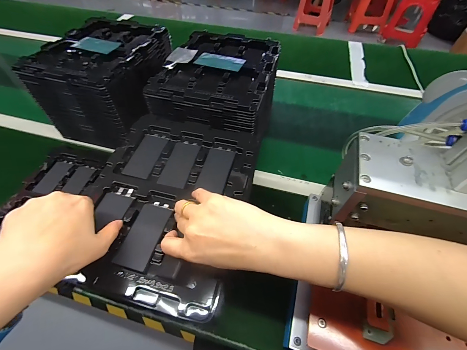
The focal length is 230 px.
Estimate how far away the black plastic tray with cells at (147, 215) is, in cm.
32.9
